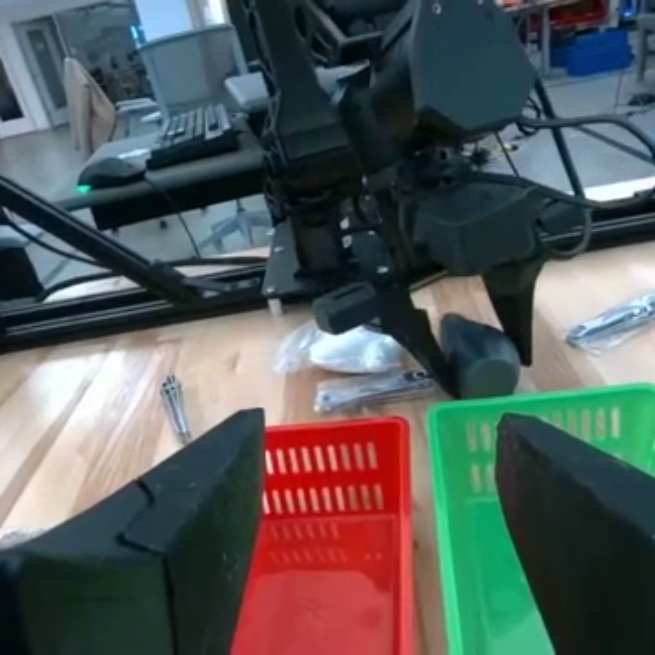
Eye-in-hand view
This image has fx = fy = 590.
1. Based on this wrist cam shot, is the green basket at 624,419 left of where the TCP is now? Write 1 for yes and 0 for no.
0
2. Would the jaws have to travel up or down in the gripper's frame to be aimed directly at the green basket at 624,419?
Down.
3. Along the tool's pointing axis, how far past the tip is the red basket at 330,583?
About 0.132 meters.
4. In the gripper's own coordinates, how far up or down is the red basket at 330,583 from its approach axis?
Down: 0.164 meters.
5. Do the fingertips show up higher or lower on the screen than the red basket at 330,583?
Higher.
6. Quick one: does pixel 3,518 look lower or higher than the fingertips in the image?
Lower.
